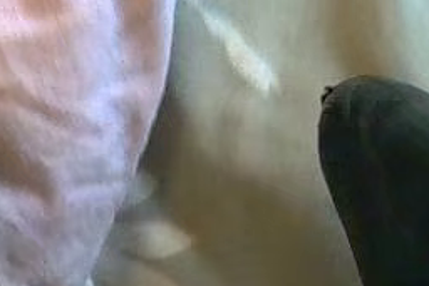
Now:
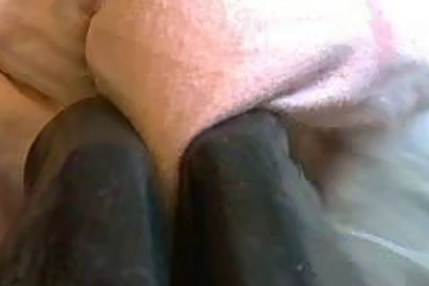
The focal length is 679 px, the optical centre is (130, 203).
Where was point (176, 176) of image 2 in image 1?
moved
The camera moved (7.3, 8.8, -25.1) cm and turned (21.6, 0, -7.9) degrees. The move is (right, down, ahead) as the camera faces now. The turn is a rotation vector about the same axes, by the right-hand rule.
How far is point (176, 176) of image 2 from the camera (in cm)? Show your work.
In image 1: it moved, so can't triangulate
Estimated depth: about 7.0 cm
